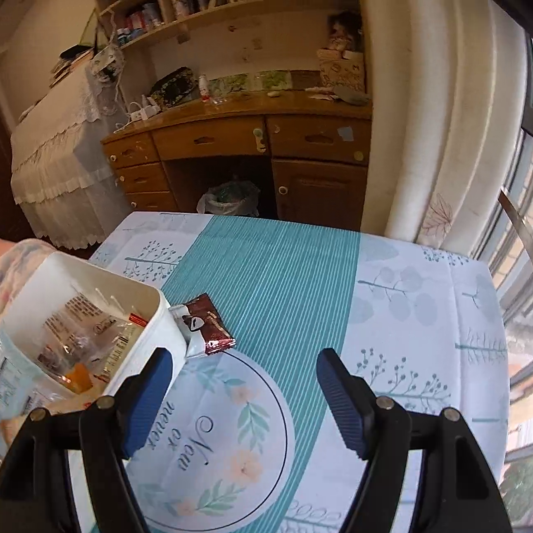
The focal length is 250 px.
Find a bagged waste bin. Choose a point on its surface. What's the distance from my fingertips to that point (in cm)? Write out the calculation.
Where the fingertips would meet: at (246, 354), depth: about 12.9 cm
Bagged waste bin: at (229, 198), depth: about 125.6 cm
Ahead = object depth - fingertip depth = 125.6 - 12.9 = 112.7 cm
Right of the fingertips: about -7.6 cm
Down from the fingertips: about -47.9 cm
Straight-line distance = sqrt(ahead^2 + right^2 + down^2) = sqrt(112.7^2 + (-7.6)^2 + (-47.9)^2) = 122.7 cm
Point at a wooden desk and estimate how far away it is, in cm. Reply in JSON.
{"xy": [243, 141], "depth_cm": 77.1}
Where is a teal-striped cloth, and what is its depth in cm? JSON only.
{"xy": [285, 269], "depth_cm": 30.8}
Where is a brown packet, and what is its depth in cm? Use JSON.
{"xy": [208, 327], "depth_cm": 25.8}
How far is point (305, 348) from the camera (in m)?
0.239
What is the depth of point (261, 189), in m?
1.290
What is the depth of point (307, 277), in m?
0.295
